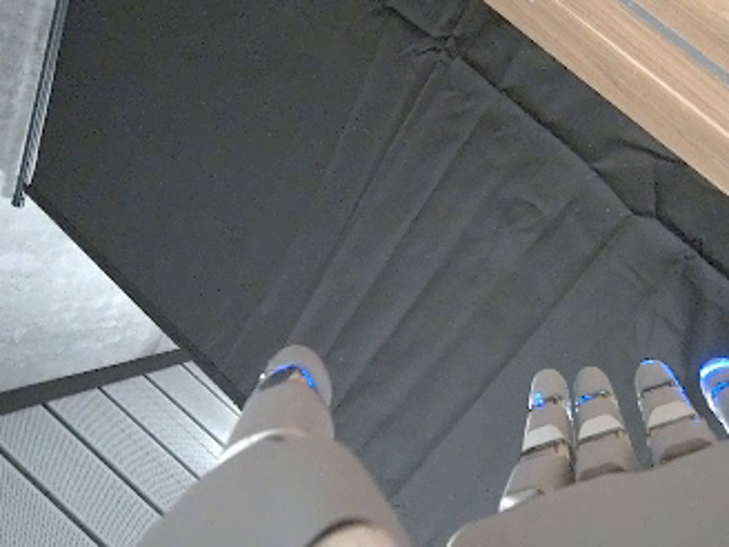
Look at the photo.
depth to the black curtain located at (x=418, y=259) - 91.1 centimetres.
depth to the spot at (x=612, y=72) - 57.0 centimetres.
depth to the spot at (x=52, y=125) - 134.9 centimetres.
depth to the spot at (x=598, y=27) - 50.7 centimetres.
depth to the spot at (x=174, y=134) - 116.1 centimetres.
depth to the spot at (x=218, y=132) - 110.3 centimetres.
